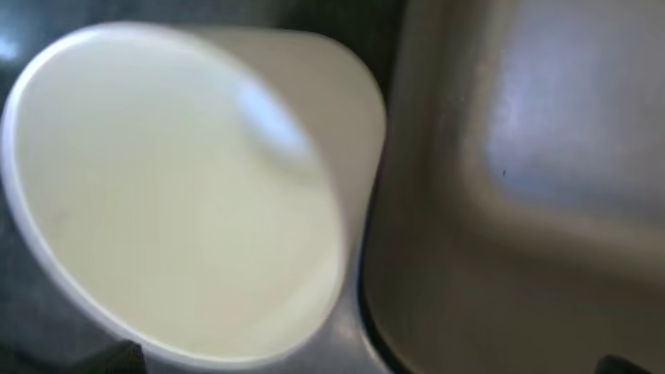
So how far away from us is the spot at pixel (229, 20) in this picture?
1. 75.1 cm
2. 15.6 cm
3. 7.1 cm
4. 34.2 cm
2. 15.6 cm
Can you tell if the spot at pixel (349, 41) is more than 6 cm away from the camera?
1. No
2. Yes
2. Yes
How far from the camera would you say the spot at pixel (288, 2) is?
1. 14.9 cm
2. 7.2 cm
1. 14.9 cm
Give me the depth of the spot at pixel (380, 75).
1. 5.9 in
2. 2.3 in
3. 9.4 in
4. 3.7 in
1. 5.9 in
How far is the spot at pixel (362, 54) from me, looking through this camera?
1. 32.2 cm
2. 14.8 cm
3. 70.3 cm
2. 14.8 cm
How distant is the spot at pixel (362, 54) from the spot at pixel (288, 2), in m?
0.028 m
